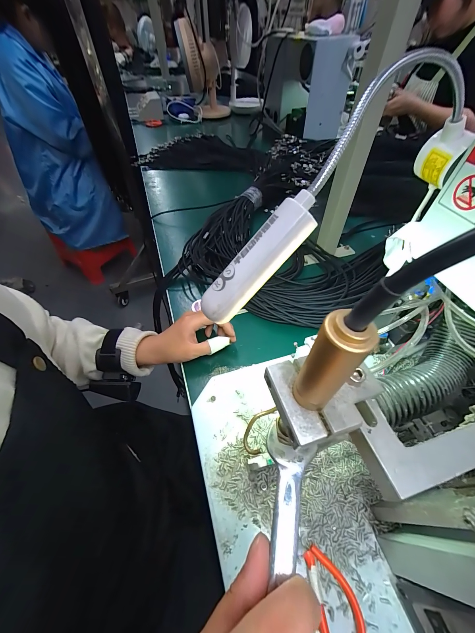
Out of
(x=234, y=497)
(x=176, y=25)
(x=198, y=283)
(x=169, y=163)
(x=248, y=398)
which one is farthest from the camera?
(x=176, y=25)

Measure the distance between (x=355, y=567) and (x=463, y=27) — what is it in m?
1.443

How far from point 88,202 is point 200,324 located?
4.726 feet

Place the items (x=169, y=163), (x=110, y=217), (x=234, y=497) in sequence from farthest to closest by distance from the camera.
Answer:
(x=110, y=217)
(x=169, y=163)
(x=234, y=497)

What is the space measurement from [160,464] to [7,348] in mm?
319

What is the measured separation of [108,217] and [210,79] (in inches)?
37.25

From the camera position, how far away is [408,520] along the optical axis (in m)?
0.200

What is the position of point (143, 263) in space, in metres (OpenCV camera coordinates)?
(-0.580, -0.326, 1.517)

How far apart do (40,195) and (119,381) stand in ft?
4.670

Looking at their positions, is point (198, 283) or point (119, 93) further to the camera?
point (119, 93)

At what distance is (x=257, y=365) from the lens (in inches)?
13.91

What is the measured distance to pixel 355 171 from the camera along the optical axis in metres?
0.387

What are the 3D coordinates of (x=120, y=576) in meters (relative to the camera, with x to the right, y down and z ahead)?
(-0.129, 0.286, 0.271)

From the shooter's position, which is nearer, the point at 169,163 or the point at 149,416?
the point at 149,416

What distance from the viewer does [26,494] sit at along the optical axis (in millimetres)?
182

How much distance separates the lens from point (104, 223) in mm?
1471

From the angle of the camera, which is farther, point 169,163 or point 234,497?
point 169,163

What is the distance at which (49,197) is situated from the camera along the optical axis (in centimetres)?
126.2

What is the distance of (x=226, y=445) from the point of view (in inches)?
11.33

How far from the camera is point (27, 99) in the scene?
98.9cm

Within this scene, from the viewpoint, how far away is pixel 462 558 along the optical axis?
15.0 cm

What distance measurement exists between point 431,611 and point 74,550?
0.297m

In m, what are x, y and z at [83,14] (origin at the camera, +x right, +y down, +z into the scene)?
(-0.488, -0.953, 0.779)
